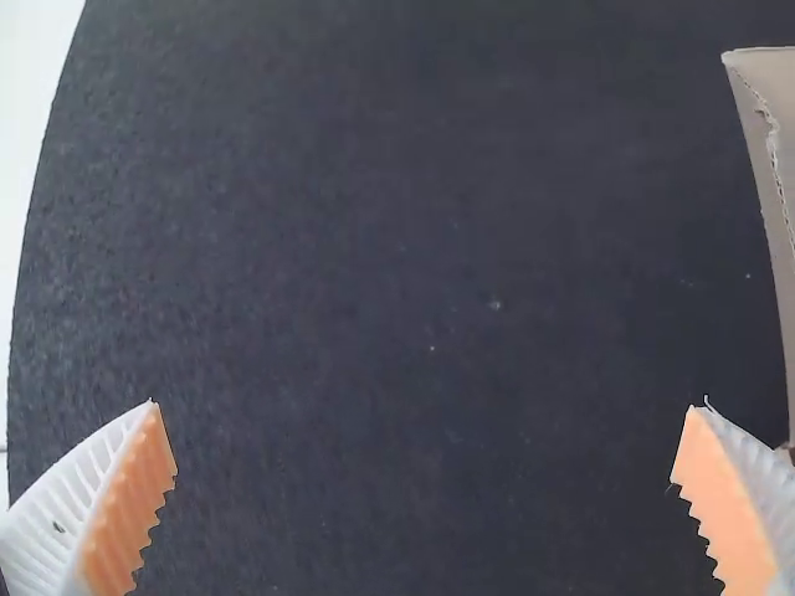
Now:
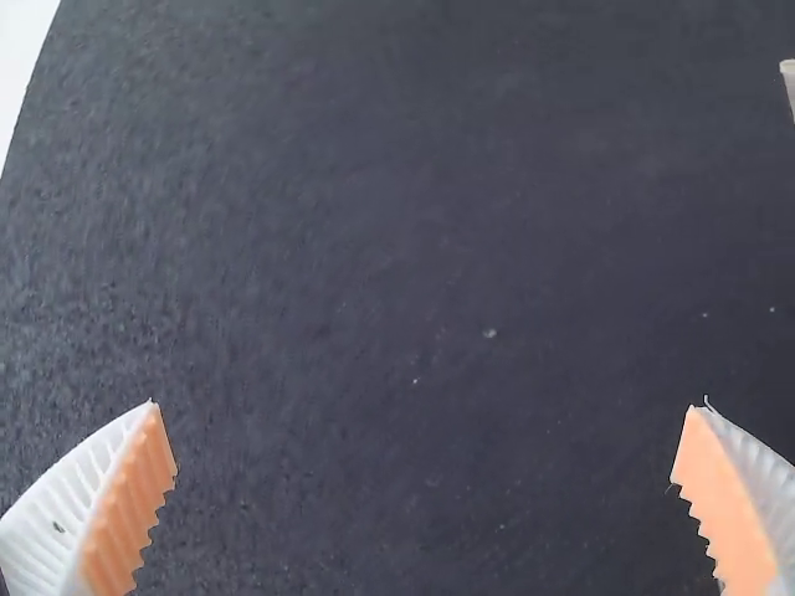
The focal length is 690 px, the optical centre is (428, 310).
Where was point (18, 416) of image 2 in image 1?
[61, 402]
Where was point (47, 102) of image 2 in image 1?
[74, 116]
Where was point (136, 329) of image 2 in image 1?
[175, 317]
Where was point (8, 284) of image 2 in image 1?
[46, 284]
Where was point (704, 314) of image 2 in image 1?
[685, 281]
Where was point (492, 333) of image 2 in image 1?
[498, 305]
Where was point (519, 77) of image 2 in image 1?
[511, 80]
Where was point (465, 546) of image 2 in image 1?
[481, 492]
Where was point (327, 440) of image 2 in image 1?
[354, 403]
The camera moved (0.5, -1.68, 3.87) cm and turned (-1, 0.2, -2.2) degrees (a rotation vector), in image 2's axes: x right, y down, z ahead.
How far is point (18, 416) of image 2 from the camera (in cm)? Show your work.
Match in image 1: (61, 402)
Lens distortion: too large to triangulate
Depth by eye ≈ 28.8 cm
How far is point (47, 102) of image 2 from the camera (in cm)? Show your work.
Match in image 1: (74, 116)
Lens distortion: too large to triangulate
Depth by eye ≈ 37.2 cm
